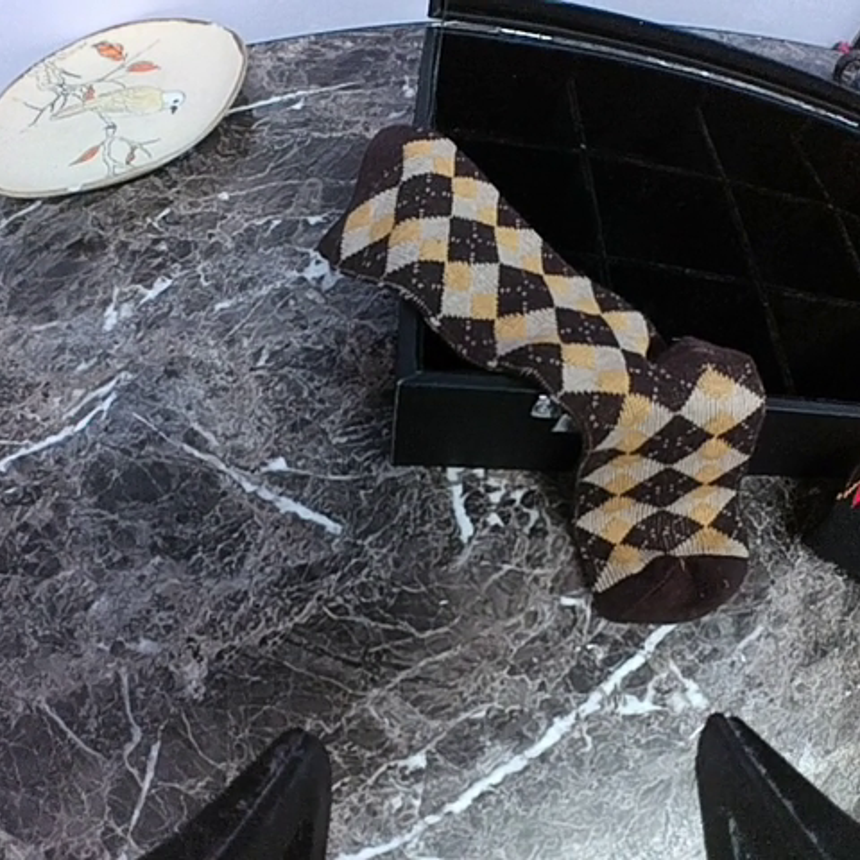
Viewed upside down, would the marble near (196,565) look higher in the photo than the sock near (669,425)?
(A) yes
(B) no
A
If a robot used the sock near (669,425)'s position as its estimate of where the marble is, which way would that estimate be off in the image, left or right?
(A) left
(B) right
B
From the camera's view, the space between the sock near (669,425) and the marble lies on which side of the marble, right or left?
(A) left
(B) right
B
